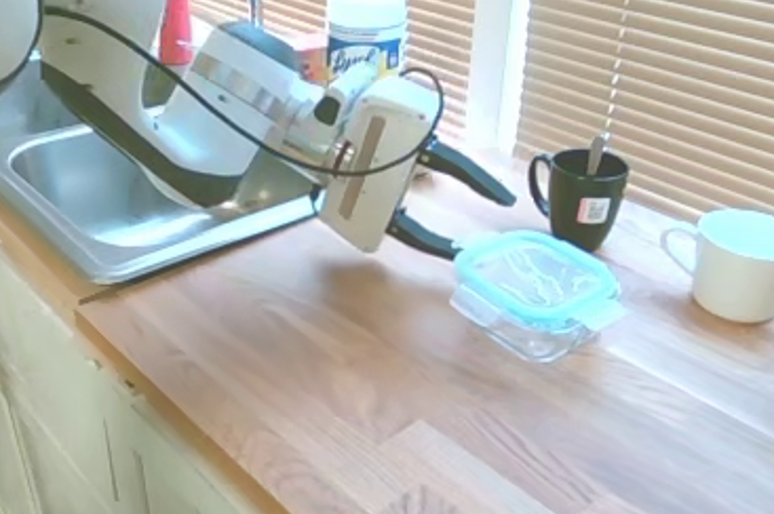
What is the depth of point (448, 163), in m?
0.787
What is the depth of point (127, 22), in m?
0.599
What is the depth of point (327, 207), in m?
0.890
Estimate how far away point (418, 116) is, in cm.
76.6
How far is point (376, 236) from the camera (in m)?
0.880
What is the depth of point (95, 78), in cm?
61.5
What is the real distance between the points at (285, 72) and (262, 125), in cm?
5.3
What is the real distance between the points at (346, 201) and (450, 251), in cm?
12.1
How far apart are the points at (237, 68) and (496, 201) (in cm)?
27.1
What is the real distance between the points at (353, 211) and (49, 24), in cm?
39.5
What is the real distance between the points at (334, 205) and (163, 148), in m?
0.230
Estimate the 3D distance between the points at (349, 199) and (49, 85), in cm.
35.1
